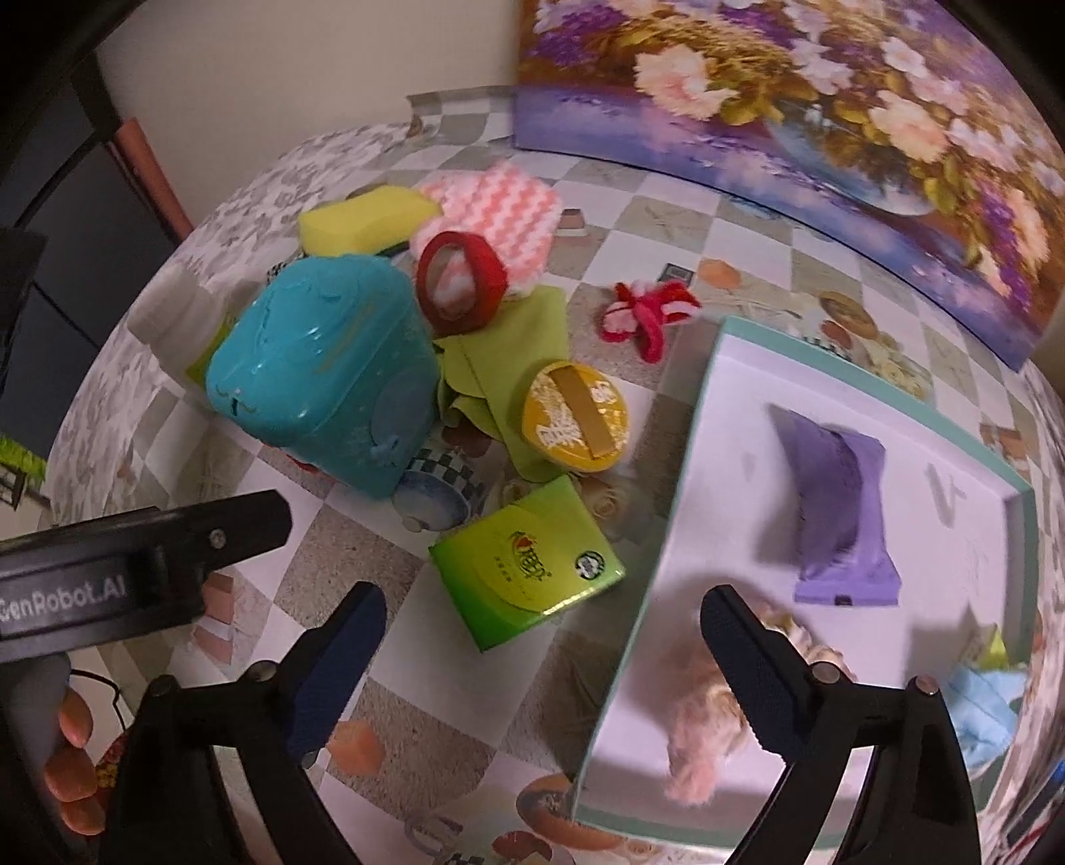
Starting your eye at the purple tissue pack in the image and moving it to the green packet at x=538, y=557, does your gaze move left or right?
(a) left (b) right
a
Which side of the green packet at x=538, y=557, left or right in the camera view, faces away from the purple tissue pack?
(a) right (b) left
b
